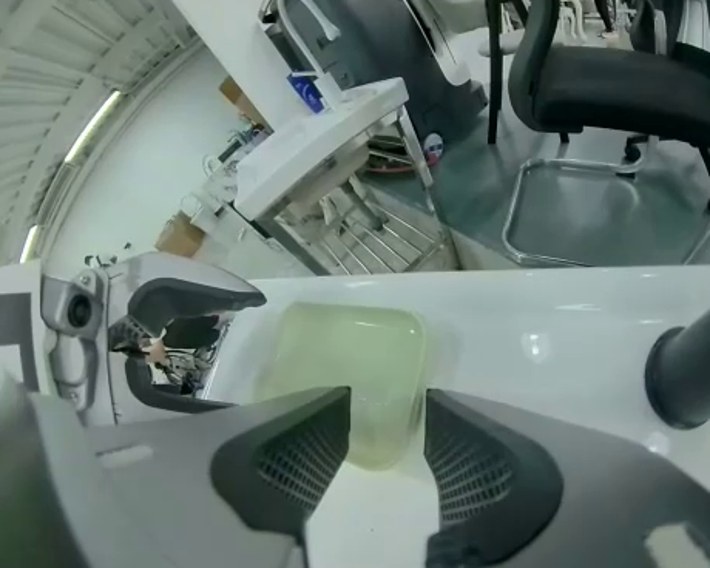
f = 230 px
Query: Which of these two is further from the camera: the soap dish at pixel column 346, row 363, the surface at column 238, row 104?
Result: surface at column 238, row 104
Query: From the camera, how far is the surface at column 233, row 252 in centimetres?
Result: 257.7
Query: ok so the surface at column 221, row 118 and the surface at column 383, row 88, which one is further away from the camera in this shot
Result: surface at column 221, row 118
